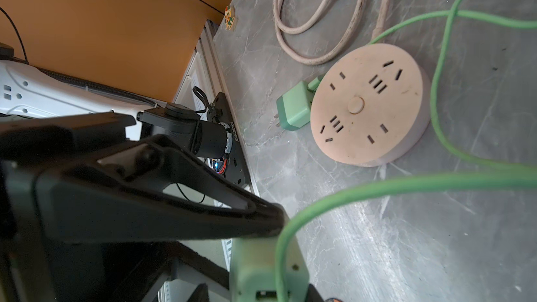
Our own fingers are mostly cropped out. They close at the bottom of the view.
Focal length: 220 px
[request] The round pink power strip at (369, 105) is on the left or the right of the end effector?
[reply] I'm going with right.
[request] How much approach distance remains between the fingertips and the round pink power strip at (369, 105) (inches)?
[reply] That'd be 5.2 in.
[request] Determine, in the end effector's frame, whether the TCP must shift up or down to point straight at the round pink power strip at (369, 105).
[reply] Go up.
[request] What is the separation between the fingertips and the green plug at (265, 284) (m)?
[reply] Roughly 0.026 m.
